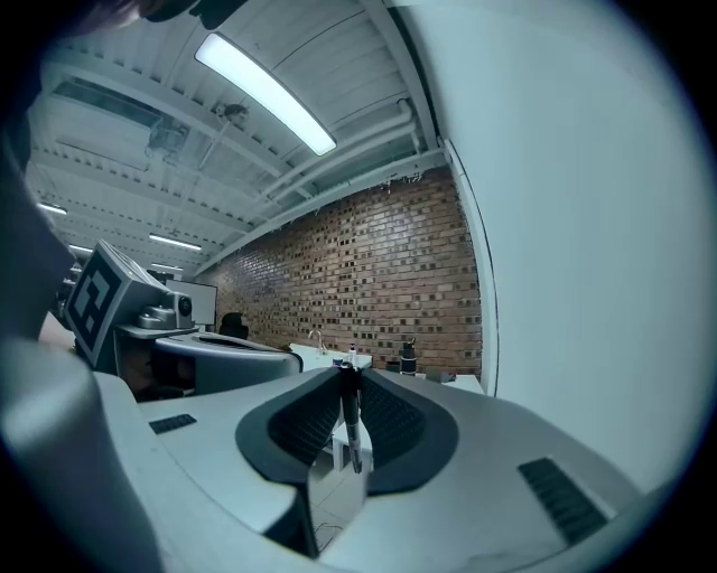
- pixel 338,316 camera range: 159 centimetres.
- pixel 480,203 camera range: 73 centimetres.
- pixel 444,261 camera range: 120 centimetres.
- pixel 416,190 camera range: 138 centimetres.
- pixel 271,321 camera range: 210 centimetres.
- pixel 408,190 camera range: 142 centimetres.
